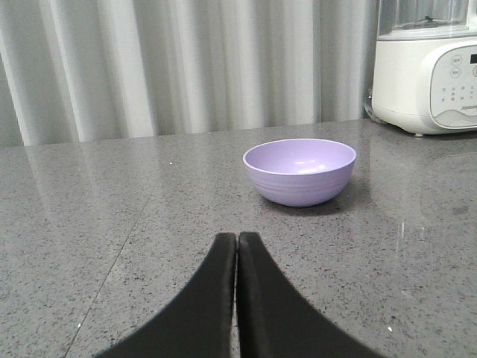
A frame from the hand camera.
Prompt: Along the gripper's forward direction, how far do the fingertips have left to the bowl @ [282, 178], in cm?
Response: Estimated 26.4 cm.

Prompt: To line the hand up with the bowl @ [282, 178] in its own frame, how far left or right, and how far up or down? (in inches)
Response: Move the gripper 1.9 in right and 3.3 in down.

